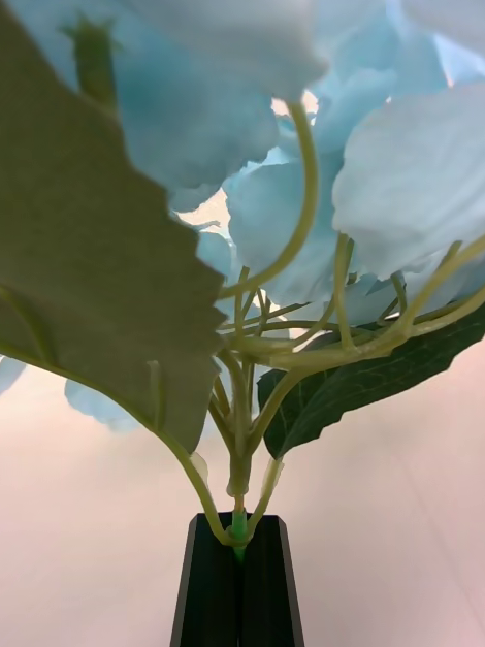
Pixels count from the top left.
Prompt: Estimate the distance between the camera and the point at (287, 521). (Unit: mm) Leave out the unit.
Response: 253

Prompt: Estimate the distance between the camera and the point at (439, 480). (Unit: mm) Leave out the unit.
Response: 288

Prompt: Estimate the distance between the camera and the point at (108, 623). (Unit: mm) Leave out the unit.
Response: 216

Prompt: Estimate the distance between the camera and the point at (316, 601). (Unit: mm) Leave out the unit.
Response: 249

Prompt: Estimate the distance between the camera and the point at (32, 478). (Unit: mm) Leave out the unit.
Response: 219

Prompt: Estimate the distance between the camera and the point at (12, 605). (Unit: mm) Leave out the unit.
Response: 206

